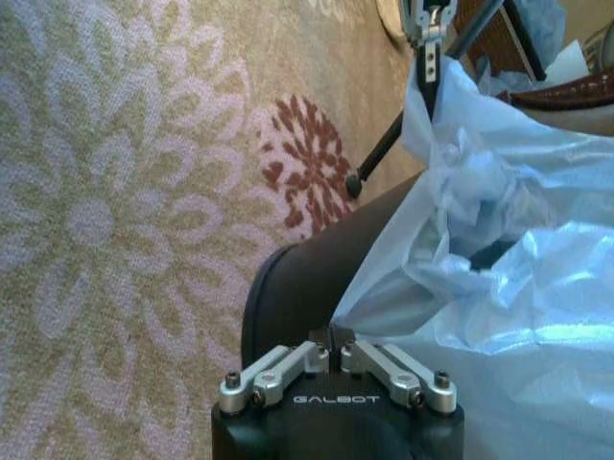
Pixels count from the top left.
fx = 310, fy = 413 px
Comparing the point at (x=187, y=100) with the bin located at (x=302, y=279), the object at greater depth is the point at (x=187, y=100).
